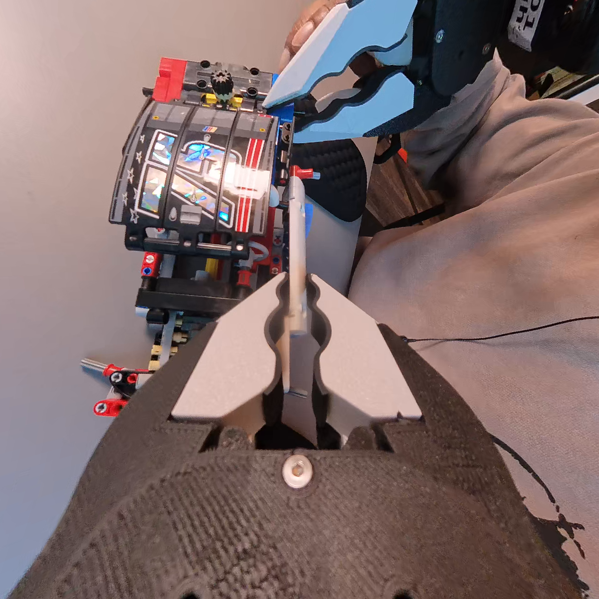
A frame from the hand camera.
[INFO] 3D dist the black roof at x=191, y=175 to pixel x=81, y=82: 5 inches
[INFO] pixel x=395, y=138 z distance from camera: 42 inches
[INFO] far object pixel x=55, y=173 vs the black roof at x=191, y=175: Pixel x=55, y=173
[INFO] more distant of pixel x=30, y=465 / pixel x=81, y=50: Pixel x=81, y=50
